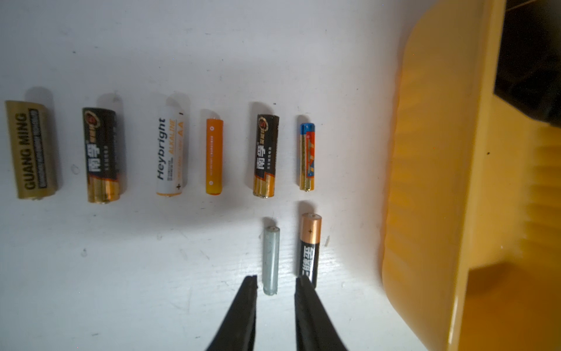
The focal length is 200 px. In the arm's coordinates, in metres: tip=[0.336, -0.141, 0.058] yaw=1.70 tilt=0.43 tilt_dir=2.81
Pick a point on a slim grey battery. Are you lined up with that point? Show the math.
Slim grey battery: at (271, 238)
Where the gripper would land: (267, 247)
Offset right in the picture ≈ 0.004 m
Offset up in the picture ≈ 0.007 m
Picture right, in the arm's axes = (cos(yaw), sin(yaw)) = (cos(1.70), sin(1.70)) = (-0.129, 0.992)
Picture up, in the arm's axes = (-sin(yaw), cos(yaw)) = (-0.992, -0.129)
Move = offset right × picture right + offset up × picture up = 0.004 × (-0.129, 0.992) + 0.007 × (-0.992, -0.129) = (-0.007, 0.003) m
Target = tip + move = (0.336, -0.141) + (-0.007, 0.003) = (0.329, -0.138) m
Distance to move = √((-0.007)² + 0.003²) = 0.008 m
Lined up (within 0.02 m)? 0.008 < 0.02, so yes
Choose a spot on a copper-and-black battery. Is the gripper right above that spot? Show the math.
Copper-and-black battery: at (310, 225)
Where the gripper would land: (267, 247)
Offset right in the picture ≈ 0.029 m
Offset up in the picture ≈ 0.013 m
Picture right, in the arm's axes = (cos(yaw), sin(yaw)) = (cos(1.70), sin(1.70)) = (-0.129, 0.992)
Picture up, in the arm's axes = (-sin(yaw), cos(yaw)) = (-0.992, -0.129)
Move = offset right × picture right + offset up × picture up = 0.029 × (-0.129, 0.992) + 0.013 × (-0.992, -0.129) = (-0.017, 0.027) m
Target = tip + move = (0.336, -0.141) + (-0.017, 0.027) = (0.319, -0.114) m
Distance to move = √((-0.017)² + 0.027²) = 0.032 m
Lined up (within 0.02 m)? 0.032 ≥ 0.02, so no
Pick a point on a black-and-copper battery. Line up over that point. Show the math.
Black-and-copper battery: at (100, 125)
Where the gripper would land: (267, 247)
Offset right in the picture ≈ -0.089 m
Offset up in the picture ≈ 0.074 m
Picture right, in the arm's axes = (cos(yaw), sin(yaw)) = (cos(1.70), sin(1.70)) = (-0.129, 0.992)
Picture up, in the arm's axes = (-sin(yaw), cos(yaw)) = (-0.992, -0.129)
Move = offset right × picture right + offset up × picture up = -0.089 × (-0.129, 0.992) + 0.074 × (-0.992, -0.129) = (-0.062, -0.098) m
Target = tip + move = (0.336, -0.141) + (-0.062, -0.098) = (0.274, -0.239) m
Distance to move = √((-0.062)² + (-0.098)²) = 0.116 m
Lined up already (within 0.02 m)? 0.116 ≥ 0.02, so no
